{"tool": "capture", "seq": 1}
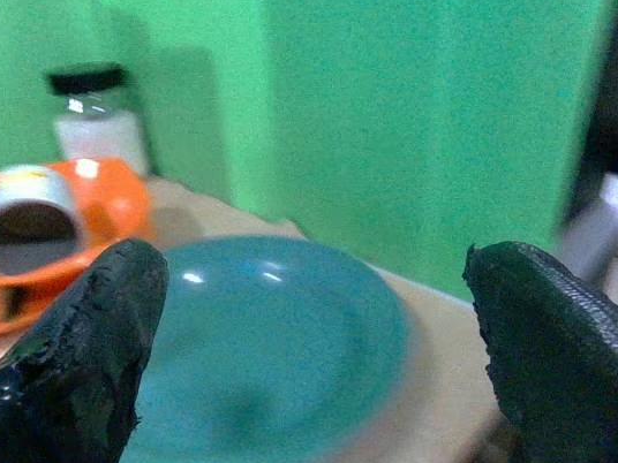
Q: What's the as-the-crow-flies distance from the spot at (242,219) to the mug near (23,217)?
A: Looks like 8.1 inches.
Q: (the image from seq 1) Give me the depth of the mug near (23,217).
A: 14.8 inches, roughly.
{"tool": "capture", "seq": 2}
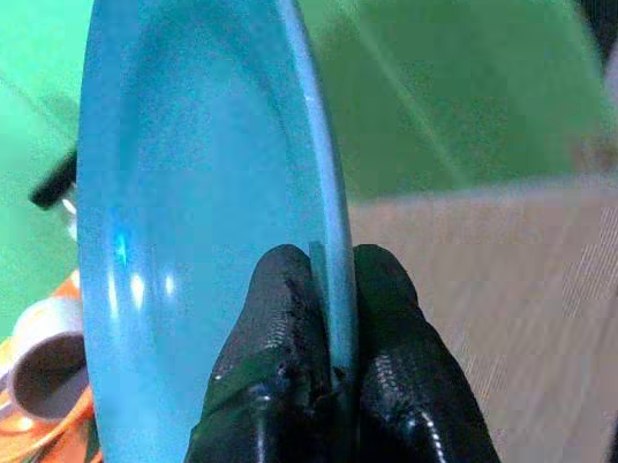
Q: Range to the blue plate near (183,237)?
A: 6.9 inches or so.
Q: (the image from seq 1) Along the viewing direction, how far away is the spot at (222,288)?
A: The spot at (222,288) sits about 14.3 inches away.
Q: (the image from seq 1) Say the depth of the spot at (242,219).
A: I'd estimate 19.5 inches.
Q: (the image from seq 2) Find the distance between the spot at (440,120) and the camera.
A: 9.2 inches, roughly.
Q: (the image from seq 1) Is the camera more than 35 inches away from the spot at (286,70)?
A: No.
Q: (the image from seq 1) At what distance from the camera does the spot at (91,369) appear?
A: Its depth is about 2.6 inches.
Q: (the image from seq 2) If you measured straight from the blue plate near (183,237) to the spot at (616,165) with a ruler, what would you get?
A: I get 7.7 inches.
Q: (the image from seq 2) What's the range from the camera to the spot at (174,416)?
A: Roughly 7.3 inches.
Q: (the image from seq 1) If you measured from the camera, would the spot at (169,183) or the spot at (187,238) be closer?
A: The spot at (187,238), I think.
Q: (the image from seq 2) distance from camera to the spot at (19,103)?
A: It's 22.8 inches away.
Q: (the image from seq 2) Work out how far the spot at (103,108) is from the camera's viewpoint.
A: 7.5 inches or so.
